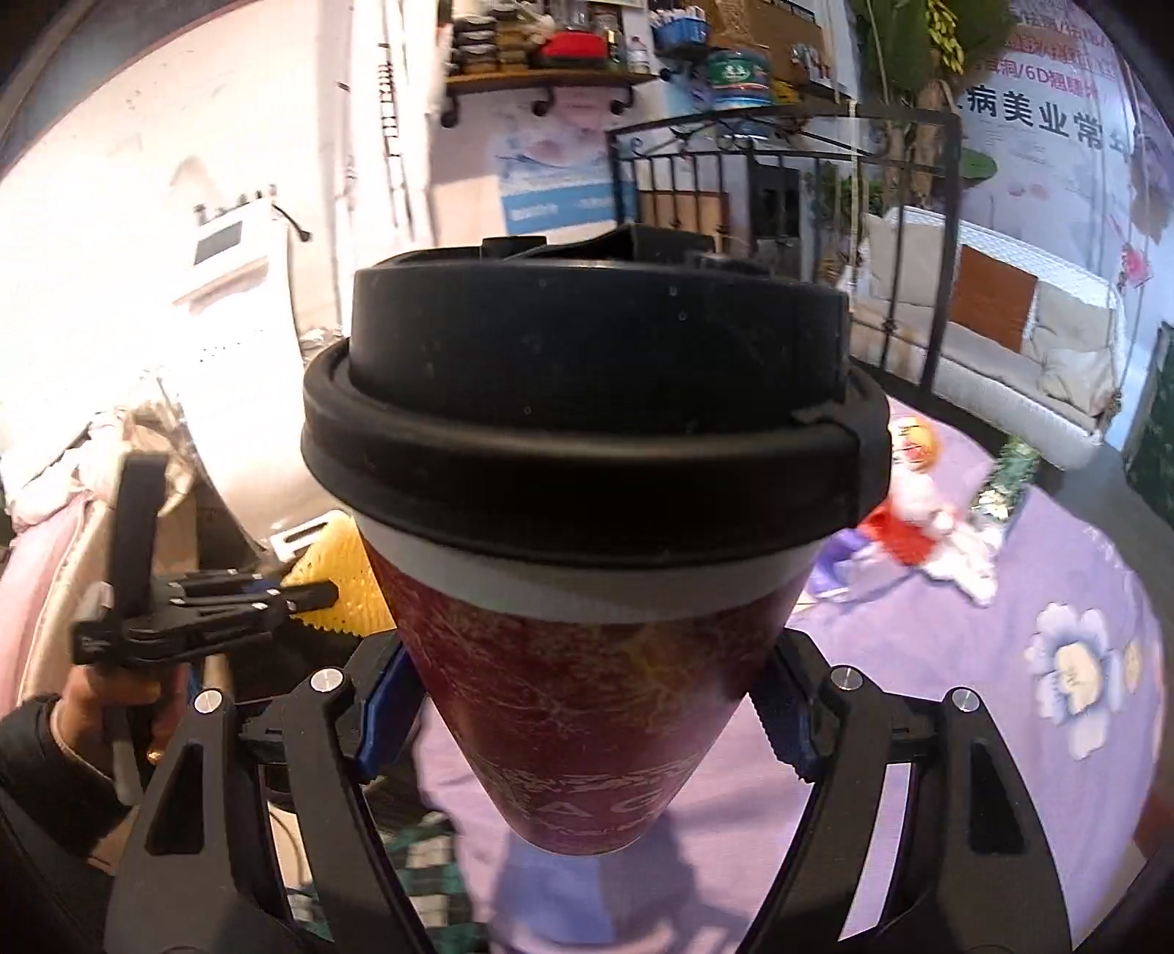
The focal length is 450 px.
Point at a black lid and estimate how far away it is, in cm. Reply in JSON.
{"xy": [544, 409], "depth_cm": 3.9}
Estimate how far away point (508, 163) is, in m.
1.254
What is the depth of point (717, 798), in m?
0.192
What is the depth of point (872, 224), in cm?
129.8
